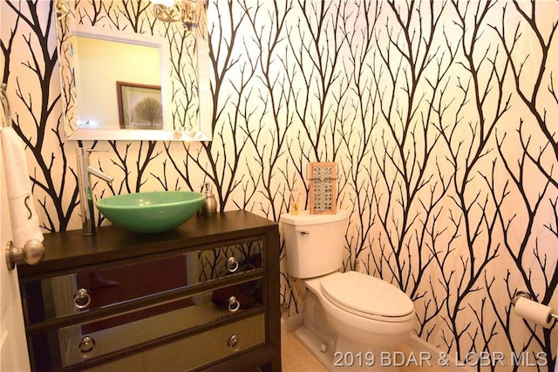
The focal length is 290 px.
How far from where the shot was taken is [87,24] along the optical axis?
123 centimetres

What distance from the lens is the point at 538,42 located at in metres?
1.08

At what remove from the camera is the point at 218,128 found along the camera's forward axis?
5.07ft

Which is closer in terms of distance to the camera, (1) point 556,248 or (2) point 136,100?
(1) point 556,248

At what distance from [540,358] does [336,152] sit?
1369mm

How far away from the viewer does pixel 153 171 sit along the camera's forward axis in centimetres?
141

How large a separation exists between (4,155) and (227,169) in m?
1.00

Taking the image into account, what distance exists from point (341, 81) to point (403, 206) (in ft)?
2.87

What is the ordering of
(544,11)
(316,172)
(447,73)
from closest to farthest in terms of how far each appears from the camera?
(544,11) < (447,73) < (316,172)

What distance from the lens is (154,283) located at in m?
1.09

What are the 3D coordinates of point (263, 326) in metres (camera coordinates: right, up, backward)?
(-0.07, -0.65, -1.36)

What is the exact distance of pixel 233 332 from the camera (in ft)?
4.24

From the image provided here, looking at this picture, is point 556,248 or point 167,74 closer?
point 556,248

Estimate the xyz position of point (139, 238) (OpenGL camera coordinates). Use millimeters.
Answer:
(-536, -200, -1127)

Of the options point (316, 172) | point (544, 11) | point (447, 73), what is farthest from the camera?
point (316, 172)

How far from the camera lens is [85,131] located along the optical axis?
49.1 inches

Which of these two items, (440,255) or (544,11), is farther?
(440,255)

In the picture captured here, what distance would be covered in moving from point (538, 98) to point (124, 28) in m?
1.70

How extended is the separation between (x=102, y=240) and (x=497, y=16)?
5.84 feet

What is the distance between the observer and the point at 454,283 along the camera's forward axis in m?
1.43

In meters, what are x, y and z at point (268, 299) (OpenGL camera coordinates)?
(-0.05, -0.52, -1.35)

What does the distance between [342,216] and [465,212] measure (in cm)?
61

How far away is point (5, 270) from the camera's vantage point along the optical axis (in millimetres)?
591
